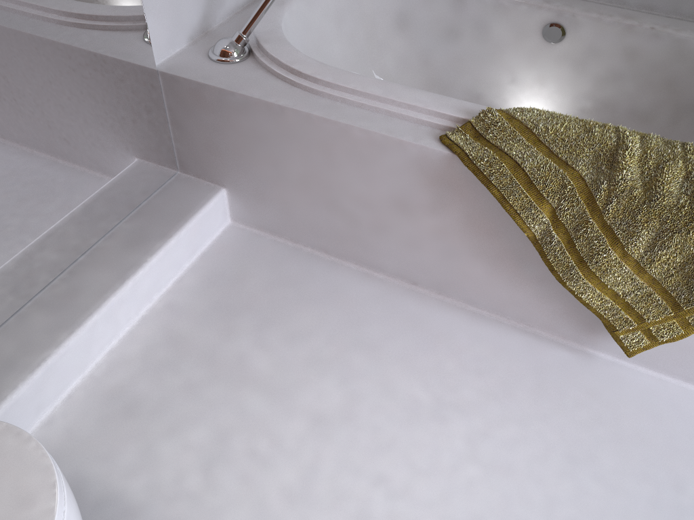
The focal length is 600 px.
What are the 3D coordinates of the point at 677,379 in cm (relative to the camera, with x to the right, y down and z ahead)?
(80, 29, 145)

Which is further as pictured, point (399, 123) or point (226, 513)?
point (399, 123)

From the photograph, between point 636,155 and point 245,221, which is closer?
point 636,155

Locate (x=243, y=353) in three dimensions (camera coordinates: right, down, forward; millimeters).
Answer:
(-254, 230, 1476)

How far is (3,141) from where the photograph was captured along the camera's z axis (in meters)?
1.20

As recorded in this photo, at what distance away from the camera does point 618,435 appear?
135cm

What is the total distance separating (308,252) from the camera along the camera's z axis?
1.74m

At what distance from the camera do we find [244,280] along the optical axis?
165 cm

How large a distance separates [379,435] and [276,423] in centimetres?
23

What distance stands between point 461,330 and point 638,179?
1.85 feet

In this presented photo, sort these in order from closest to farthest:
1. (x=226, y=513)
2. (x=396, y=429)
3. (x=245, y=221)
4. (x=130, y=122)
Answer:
1. (x=226, y=513)
2. (x=396, y=429)
3. (x=130, y=122)
4. (x=245, y=221)

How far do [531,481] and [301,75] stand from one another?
42.6 inches

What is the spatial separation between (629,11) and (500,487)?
146 cm

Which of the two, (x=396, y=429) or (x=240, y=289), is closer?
(x=396, y=429)

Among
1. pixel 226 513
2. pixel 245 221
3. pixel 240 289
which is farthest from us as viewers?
pixel 245 221

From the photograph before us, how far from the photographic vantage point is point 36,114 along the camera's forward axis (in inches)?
49.2

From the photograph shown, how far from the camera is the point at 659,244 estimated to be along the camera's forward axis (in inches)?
47.5

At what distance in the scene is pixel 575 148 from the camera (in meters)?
1.27

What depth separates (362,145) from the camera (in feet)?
4.65

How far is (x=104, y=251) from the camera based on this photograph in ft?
5.03

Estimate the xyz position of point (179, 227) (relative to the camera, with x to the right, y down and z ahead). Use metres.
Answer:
(-0.45, -0.09, 1.61)

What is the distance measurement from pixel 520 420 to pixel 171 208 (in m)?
1.06

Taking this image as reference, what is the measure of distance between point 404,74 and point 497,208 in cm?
98
